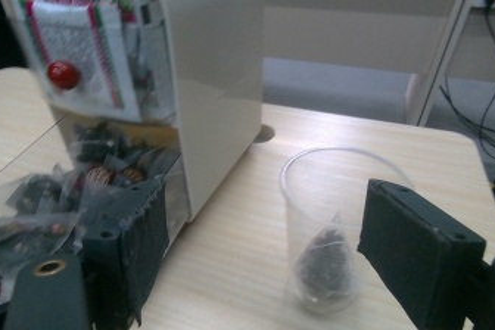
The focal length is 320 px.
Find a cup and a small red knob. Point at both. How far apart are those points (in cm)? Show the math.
Cup: at (327, 173), depth ≈ 20.4 cm
Small red knob: at (62, 72), depth ≈ 18.7 cm
Difference in the image plane ≈ 17.1 cm
Depth difference = 20.4 - 18.7 = 1.7 cm
Distance = √(difference in the image plane² + depth difference²) = √(17.1² + 1.7²) = 17.2 cm
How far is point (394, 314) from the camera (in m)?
0.21
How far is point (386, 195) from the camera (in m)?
0.09
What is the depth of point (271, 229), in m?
0.28
